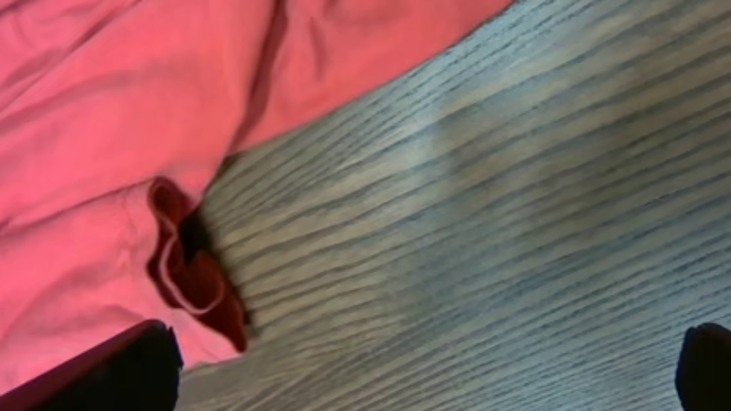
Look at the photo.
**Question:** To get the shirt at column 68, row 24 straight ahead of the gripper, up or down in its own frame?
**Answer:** up

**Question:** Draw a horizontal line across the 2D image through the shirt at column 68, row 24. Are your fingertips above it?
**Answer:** nope

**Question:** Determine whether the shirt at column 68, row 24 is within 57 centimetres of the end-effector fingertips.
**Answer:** yep

